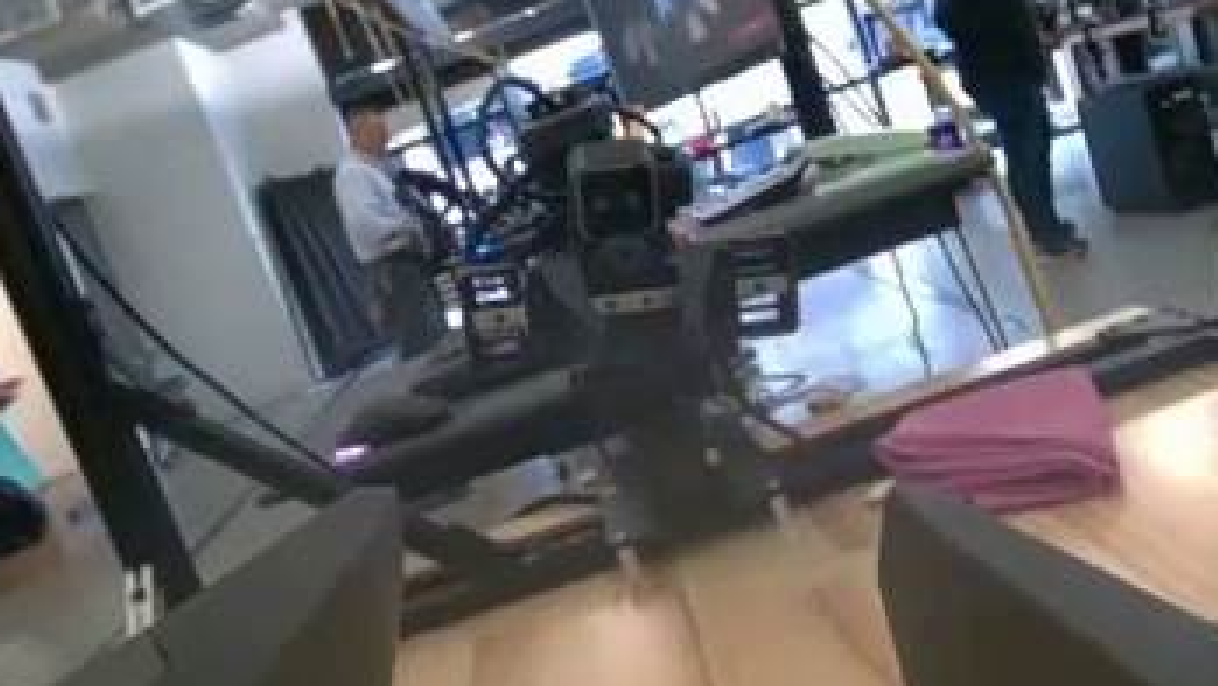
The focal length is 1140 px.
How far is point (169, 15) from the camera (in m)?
5.401
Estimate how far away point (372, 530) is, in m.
0.094
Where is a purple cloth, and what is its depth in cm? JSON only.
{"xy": [1006, 442], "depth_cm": 66.5}
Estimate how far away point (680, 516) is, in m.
0.770
